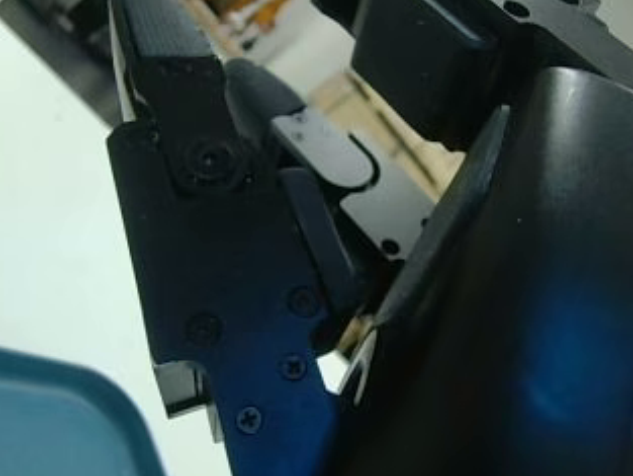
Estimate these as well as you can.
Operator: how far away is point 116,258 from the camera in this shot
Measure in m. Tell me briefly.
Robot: Point 116,258 lies at roughly 0.457 meters from the camera.
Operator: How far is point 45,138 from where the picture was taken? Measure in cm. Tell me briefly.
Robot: The distance between the lens and point 45,138 is 50.5 centimeters.
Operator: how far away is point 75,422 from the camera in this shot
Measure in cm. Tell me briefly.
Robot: The z-distance from the camera to point 75,422 is 29.2 centimeters.
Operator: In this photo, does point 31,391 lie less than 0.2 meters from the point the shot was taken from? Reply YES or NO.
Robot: NO
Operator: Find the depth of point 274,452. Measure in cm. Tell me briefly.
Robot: From the viewpoint of this photo, point 274,452 is 7.0 centimeters away.
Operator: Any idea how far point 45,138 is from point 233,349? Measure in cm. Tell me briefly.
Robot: The estimated distance from point 233,349 to point 45,138 is 48.9 centimeters.
